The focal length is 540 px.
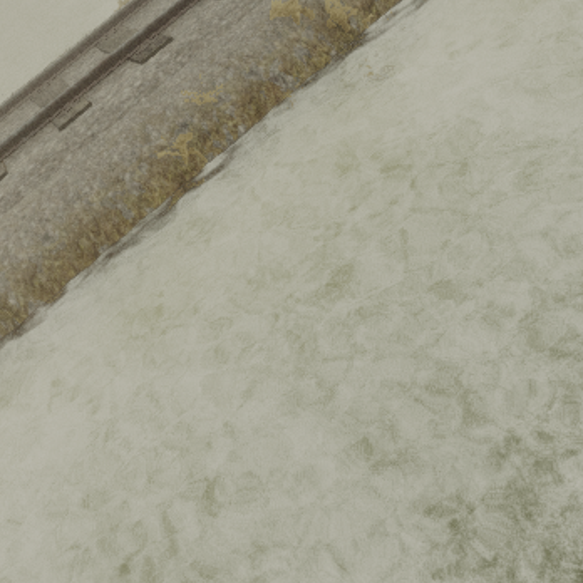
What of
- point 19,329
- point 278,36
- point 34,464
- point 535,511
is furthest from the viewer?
point 278,36

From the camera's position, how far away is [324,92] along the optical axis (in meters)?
6.19

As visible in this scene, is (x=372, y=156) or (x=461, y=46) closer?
(x=372, y=156)

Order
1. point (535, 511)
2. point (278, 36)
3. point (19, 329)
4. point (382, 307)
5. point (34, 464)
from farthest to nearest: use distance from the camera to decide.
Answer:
point (278, 36) → point (19, 329) → point (34, 464) → point (382, 307) → point (535, 511)

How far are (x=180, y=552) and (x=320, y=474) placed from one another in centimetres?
118

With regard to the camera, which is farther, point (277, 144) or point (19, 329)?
point (277, 144)

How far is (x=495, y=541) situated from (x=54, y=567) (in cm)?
327

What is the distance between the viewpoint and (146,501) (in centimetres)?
440

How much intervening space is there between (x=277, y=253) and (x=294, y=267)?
0.96 feet

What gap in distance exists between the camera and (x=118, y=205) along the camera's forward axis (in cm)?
564

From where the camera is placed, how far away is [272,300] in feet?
16.9

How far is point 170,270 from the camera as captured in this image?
5.90 metres

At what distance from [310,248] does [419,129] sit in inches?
69.4

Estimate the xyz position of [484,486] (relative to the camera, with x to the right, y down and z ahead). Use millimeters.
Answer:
(1121, 1142, 3646)

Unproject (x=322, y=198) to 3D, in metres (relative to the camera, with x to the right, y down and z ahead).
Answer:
(0.30, -1.00, 5.70)

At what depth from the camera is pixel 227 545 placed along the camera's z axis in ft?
13.1

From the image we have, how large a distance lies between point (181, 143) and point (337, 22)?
231 centimetres

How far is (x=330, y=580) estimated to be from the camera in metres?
3.64

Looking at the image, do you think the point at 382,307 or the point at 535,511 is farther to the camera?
the point at 382,307

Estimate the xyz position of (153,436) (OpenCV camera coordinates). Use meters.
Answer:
(-1.23, 1.25, 4.74)

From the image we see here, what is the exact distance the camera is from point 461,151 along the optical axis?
17.5ft

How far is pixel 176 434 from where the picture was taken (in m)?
4.66

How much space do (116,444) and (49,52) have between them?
13234 millimetres
